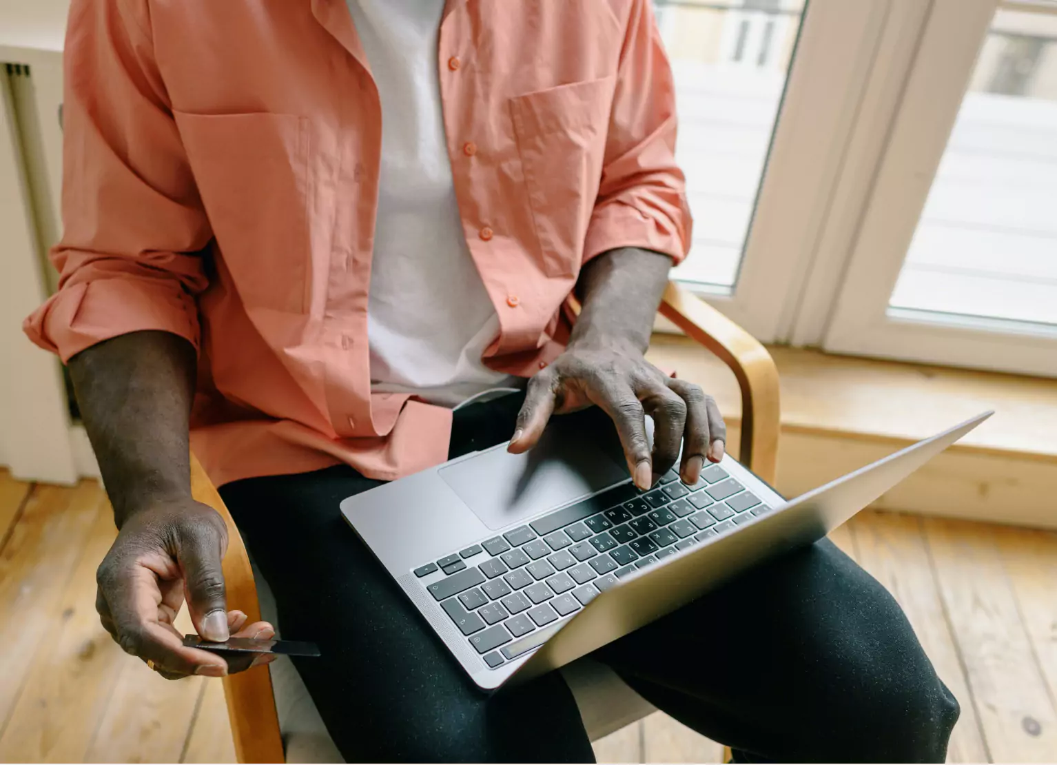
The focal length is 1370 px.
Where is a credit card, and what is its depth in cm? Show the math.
Position in the image: (253, 646)
Edge pixels: (184, 642), (318, 649)
Size in pixels = √((318 - 184)² + (649 - 642)²) = 134 px
Physical size ≈ 7.6 cm
Depth = focal length · physical size / size in pixels = 1370 · 7.6 / 134 = 77.7 cm
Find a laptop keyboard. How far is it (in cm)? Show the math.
Position in the image: (576, 557)
Edge pixels: (449, 614), (744, 487)
Size in pixels = √((744 - 449)² + (614 - 487)²) = 321 px
Physical size ≈ 20.1 cm
Depth = focal length · physical size / size in pixels = 1370 · 20.1 / 321 = 85.8 cm
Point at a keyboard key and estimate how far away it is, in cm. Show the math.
Position in the image: (583, 509)
Edge pixels: (510, 542), (634, 487)
Size in pixels = √((634 - 510)² + (542 - 487)²) = 136 px
Physical size ≈ 8.8 cm
Depth = focal length · physical size / size in pixels = 1370 · 8.8 / 136 = 88.6 cm
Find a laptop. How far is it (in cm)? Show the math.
Position in the image: (583, 541)
Edge pixels: (388, 568), (985, 414)
Size in pixels = √((985 - 388)² + (568 - 414)²) = 617 px
Physical size ≈ 38.5 cm
Depth = focal length · physical size / size in pixels = 1370 · 38.5 / 617 = 85.5 cm
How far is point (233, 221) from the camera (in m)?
0.897
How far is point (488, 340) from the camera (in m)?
0.985
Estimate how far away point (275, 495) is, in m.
0.907
